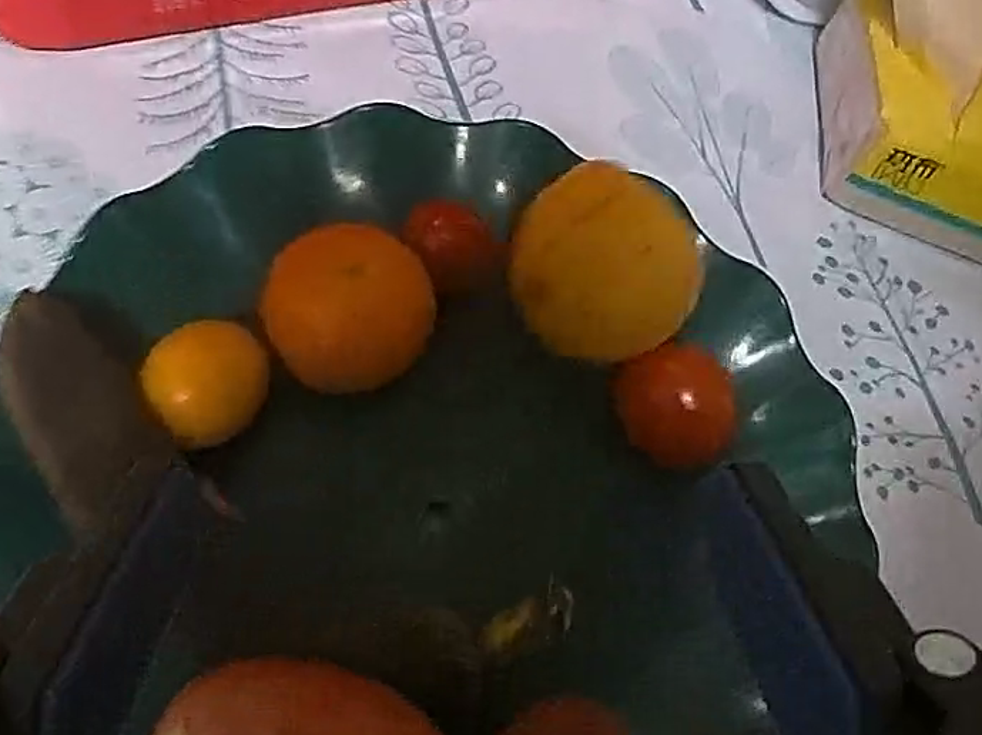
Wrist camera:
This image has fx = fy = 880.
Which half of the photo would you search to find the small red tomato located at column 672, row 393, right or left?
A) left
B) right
B
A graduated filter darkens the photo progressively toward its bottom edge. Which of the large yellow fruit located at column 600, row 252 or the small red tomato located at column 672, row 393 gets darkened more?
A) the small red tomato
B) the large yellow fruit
A
